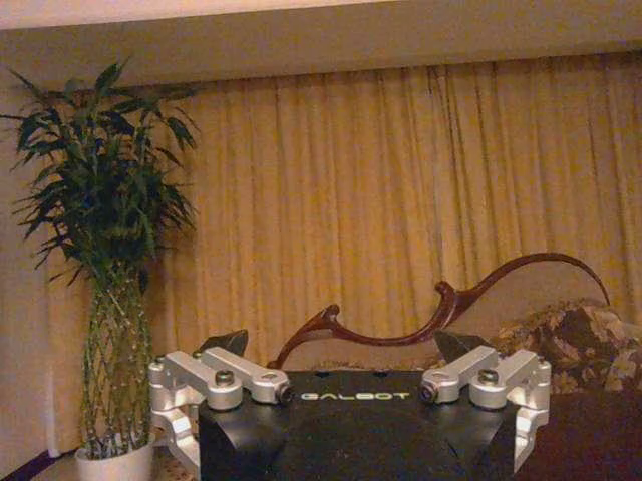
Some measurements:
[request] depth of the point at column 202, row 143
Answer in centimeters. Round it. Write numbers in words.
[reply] Two hundred fifty-one centimetres
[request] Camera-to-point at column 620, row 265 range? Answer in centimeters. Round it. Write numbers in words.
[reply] Two hundred forty-nine centimetres
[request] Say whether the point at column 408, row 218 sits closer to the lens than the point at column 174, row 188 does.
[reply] No
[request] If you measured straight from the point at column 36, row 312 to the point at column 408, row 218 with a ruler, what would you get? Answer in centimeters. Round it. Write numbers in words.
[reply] Two hundred thirty-six centimetres
